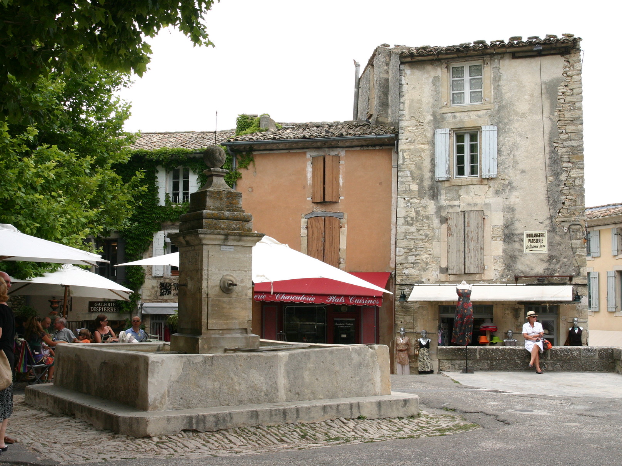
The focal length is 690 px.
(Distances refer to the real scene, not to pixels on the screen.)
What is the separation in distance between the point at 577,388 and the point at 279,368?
597 centimetres

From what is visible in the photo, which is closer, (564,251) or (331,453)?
(331,453)

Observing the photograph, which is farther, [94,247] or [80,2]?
[94,247]

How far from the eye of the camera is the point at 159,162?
2572 cm

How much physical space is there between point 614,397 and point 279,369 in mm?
5368

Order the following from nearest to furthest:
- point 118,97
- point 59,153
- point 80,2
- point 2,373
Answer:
1. point 2,373
2. point 80,2
3. point 59,153
4. point 118,97

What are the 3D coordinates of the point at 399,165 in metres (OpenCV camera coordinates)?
(2.91, -2.22, 22.63)

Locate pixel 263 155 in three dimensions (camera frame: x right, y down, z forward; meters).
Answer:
(-1.69, -2.75, 24.35)

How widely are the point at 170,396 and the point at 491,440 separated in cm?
313

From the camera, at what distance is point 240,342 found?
27.7 ft

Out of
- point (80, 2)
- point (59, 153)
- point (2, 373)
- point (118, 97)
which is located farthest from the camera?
point (118, 97)

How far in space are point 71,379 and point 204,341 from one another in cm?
181

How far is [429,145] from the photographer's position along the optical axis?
73.8 feet

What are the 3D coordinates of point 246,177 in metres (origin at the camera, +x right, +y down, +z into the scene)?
(-2.30, -1.98, 24.43)

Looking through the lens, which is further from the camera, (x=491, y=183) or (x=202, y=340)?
(x=491, y=183)

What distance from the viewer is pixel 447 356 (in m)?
14.0

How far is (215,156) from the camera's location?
29.6ft

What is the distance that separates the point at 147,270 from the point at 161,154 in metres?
4.33

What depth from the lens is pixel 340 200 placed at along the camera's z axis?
929 inches

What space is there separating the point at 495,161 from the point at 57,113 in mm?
13165

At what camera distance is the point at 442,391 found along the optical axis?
34.0 feet

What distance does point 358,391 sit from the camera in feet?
25.8

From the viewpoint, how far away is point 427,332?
2196cm
